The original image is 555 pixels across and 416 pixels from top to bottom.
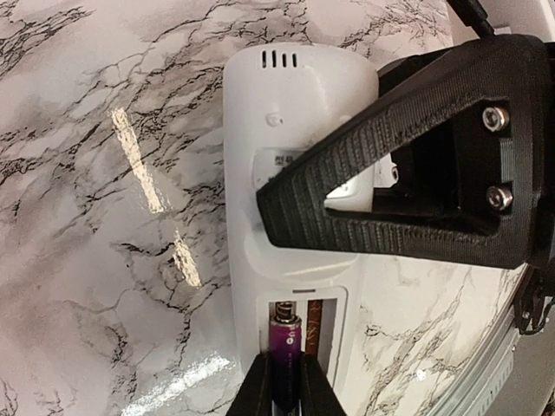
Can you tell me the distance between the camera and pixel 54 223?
0.11m

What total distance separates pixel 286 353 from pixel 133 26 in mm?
176

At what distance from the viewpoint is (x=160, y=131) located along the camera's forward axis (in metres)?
0.13

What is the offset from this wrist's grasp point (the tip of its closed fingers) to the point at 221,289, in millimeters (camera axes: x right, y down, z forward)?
(-31, -16, 47)

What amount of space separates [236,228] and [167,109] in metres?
0.09

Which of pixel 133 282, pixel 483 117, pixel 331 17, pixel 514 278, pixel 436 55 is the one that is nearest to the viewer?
pixel 483 117

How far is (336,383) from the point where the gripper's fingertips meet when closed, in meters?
0.03

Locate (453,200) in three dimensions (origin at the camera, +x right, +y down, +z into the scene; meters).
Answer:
(0.056, -0.004, 0.085)

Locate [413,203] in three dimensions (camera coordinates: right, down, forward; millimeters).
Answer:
(45, -4, 94)

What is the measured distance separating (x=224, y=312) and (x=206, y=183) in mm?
65

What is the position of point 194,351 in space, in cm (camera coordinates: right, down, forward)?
(-4.4, 6.9, 13.1)

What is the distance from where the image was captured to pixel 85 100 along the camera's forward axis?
0.379 feet

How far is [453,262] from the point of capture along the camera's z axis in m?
0.07

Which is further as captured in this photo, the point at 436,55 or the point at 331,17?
the point at 331,17

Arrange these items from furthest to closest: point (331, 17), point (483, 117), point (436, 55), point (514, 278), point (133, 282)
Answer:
point (514, 278) → point (331, 17) → point (133, 282) → point (436, 55) → point (483, 117)

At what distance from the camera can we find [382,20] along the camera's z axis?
20.7cm

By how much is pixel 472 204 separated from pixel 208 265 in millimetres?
115

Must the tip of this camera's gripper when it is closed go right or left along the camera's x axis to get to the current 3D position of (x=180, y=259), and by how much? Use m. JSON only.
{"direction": "left", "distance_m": 0.050}

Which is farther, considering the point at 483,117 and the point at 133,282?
the point at 133,282

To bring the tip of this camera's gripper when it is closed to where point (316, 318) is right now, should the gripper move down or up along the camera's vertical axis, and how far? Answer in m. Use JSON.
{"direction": "up", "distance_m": 0.017}

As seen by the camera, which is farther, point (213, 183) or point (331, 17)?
point (331, 17)

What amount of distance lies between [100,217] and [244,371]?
9.3 cm

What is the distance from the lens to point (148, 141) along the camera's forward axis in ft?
0.42

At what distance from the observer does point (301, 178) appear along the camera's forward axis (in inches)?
2.58

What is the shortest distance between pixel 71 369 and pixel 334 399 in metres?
0.13

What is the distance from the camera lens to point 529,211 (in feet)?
0.20

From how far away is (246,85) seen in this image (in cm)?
6.9
